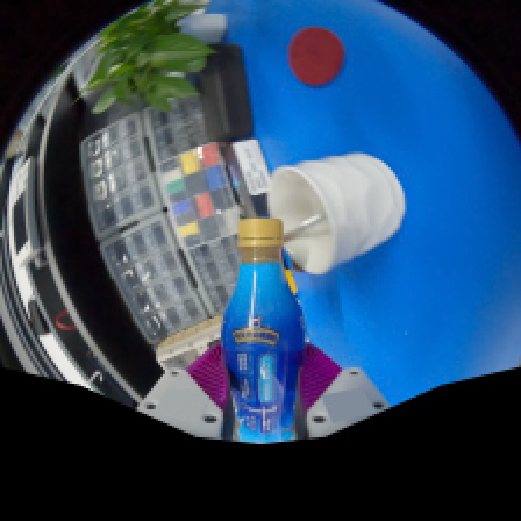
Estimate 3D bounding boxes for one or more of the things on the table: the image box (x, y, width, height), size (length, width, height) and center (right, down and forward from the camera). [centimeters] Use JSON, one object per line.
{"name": "white ribbed cup", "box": [267, 154, 138, 120], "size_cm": [8.0, 7.7, 9.4], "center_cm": [6.9, -4.5, 15.5]}

